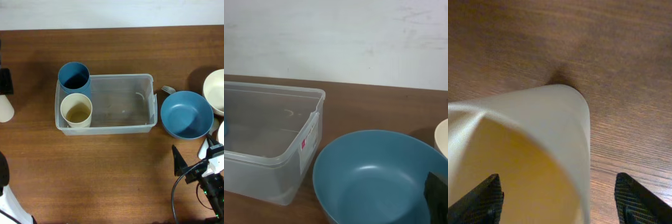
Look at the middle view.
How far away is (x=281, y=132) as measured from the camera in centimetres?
41.3

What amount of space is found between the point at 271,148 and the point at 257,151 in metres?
0.025

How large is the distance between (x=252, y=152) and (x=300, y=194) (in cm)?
13.5

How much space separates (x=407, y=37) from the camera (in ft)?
1.764

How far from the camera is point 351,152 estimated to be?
0.307 meters

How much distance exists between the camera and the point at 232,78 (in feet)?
2.276

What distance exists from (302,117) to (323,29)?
0.307 m

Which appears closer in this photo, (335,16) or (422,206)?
(422,206)

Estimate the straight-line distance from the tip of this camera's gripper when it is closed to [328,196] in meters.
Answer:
0.183

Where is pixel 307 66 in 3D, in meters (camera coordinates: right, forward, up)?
(-0.094, 0.641, 0.146)

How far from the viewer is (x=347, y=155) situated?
0.304 metres

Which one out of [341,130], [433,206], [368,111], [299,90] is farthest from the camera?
[368,111]

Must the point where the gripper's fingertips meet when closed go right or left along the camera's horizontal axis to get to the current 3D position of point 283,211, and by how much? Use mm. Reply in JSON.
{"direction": "left", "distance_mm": 62}

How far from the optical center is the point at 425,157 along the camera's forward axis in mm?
286

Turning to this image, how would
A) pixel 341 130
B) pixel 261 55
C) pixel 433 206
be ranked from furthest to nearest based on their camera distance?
1. pixel 261 55
2. pixel 341 130
3. pixel 433 206

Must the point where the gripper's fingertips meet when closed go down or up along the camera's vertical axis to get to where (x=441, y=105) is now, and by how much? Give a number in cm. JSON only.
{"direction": "up", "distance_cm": 5.1}

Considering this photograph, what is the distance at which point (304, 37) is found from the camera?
59.4cm

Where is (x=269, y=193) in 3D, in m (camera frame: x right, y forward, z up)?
(-0.087, 0.256, -0.106)

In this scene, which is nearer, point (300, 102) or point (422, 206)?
point (422, 206)

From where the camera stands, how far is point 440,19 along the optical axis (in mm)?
502

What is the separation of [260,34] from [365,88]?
14.61 inches

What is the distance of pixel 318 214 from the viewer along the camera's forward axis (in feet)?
0.865

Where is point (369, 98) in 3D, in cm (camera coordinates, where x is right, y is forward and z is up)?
(8.9, 55.1, 3.6)

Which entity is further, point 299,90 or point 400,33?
point 400,33

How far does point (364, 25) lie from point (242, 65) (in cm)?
44.2

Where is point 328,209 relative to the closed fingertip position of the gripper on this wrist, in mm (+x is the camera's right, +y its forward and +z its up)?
(0, 139, -79)

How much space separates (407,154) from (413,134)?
126 mm
